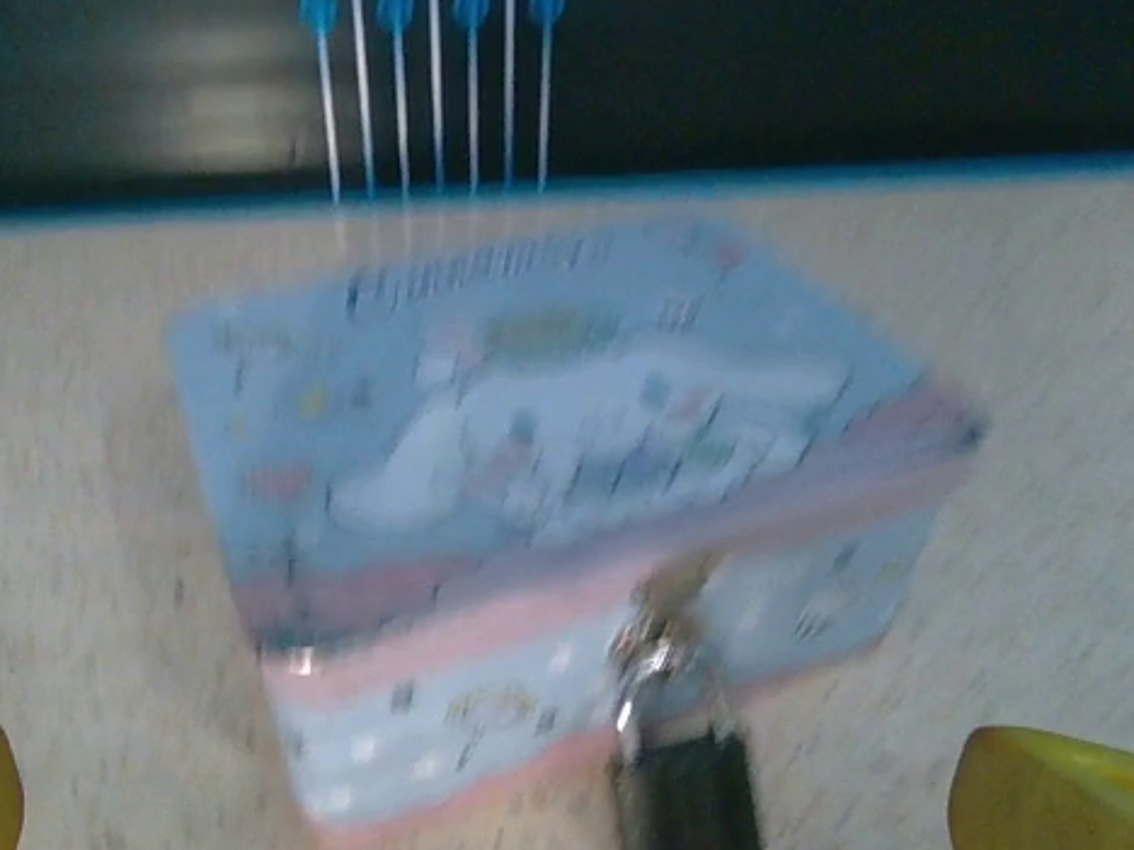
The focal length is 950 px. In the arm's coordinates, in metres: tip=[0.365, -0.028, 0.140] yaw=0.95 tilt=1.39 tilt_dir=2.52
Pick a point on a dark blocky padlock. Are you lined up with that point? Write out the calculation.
Dark blocky padlock: at (686, 802)
Where the gripper would land if it went straight down: below the picture
Error right in the picture ≈ 0.045 m
Error up in the picture ≈ 0.061 m
Picture right, in the arm's axes = (cos(yaw), sin(yaw)) = (cos(0.95), sin(0.95)) = (0.582, 0.813)
Picture up, in the arm's axes = (-sin(yaw), cos(yaw)) = (-0.813, 0.582)
Move = error right × picture right + error up × picture up = 0.045 × (0.582, 0.813) + 0.061 × (-0.813, 0.582) = (-0.023, 0.072) m
Target = tip + move = (0.365, -0.028) + (-0.023, 0.072) = (0.342, 0.044) m
Length of the move = √((-0.023)² + 0.072²) = 0.076 m
Lined up (within 0.02 m)? 0.076 ≥ 0.02, so no
